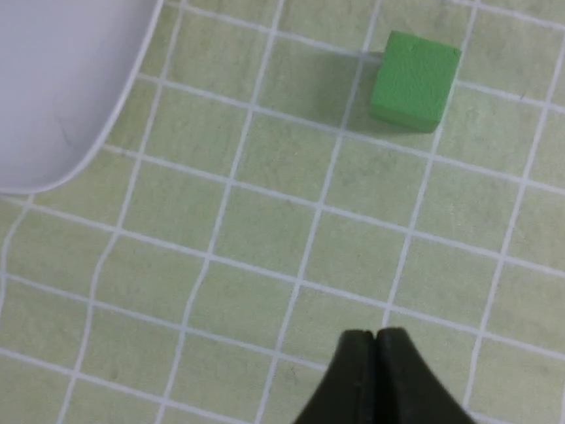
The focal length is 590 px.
Operator: Distance from camera to the green cube near column 414, row 80: does it exceed 20 inches? Return a boolean.
Robot: False
Operator: What's the distance between the surface at column 397, row 284 and the green cube near column 414, row 80 (inches)?
Robot: 4 inches.
Operator: Is the surface at column 335, row 140 nearer than 5 inches to the camera or not? Return a boolean.
Robot: False
Operator: What's the spatial distance between the surface at column 67, row 283 and the surface at column 335, row 140 (inches)?
Robot: 6 inches.
